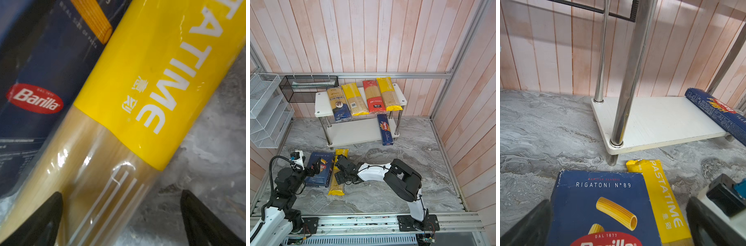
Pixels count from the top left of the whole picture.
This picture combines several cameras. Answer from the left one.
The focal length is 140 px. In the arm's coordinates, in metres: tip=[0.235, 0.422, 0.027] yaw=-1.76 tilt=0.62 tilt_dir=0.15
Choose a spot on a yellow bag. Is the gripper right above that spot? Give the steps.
Yellow bag: at (145, 85)
Going straight down, the gripper lands at: (118, 199)
Error right in the picture ≈ 0.021 m
Error up in the picture ≈ 0.066 m
Picture right, in the arm's axes = (cos(yaw), sin(yaw)) = (cos(-1.76), sin(-1.76)) = (-0.188, -0.982)
Picture up, in the arm's axes = (-sin(yaw), cos(yaw)) = (0.982, -0.188)
Move = error right × picture right + error up × picture up = 0.021 × (-0.188, -0.982) + 0.066 × (0.982, -0.188) = (0.061, -0.033) m
Target = tip + move = (0.235, 0.422) + (0.061, -0.033) = (0.296, 0.389) m
Length of the move = √(0.061² + (-0.033)²) = 0.069 m
Lined up (within 0.02 m)? 0.069 ≥ 0.02, so no
